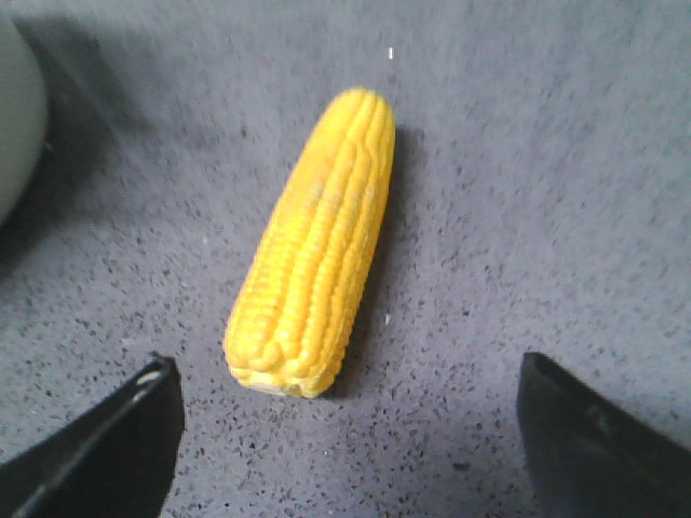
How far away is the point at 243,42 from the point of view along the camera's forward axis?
35.4 centimetres

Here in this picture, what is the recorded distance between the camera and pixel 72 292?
267 mm

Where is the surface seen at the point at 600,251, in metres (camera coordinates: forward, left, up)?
(0.253, -0.120, -0.002)

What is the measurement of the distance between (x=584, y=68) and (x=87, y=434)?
1.063 ft

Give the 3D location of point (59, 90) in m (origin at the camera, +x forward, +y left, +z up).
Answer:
(0.345, 0.187, 0.102)

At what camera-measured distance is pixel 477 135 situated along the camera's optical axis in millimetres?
295

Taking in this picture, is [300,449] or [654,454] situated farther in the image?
[300,449]

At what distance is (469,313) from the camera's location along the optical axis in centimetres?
24.3

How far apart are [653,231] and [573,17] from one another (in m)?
0.160

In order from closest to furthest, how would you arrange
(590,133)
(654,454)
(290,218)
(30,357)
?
(654,454)
(290,218)
(30,357)
(590,133)

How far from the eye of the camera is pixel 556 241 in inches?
10.17

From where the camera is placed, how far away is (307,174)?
0.233m

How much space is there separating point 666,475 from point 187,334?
218mm

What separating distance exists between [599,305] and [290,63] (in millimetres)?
230

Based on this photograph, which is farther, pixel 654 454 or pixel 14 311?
pixel 14 311

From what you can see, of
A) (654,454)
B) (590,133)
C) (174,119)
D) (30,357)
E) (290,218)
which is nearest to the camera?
(654,454)

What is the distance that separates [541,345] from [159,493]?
0.602ft

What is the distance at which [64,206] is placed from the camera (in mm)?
296

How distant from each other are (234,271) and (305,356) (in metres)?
0.087

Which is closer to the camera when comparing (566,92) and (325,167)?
(325,167)

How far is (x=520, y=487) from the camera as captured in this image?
0.207 meters

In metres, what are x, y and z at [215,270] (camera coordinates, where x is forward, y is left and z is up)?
(0.267, 0.068, -0.011)

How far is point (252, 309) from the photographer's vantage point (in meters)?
0.199
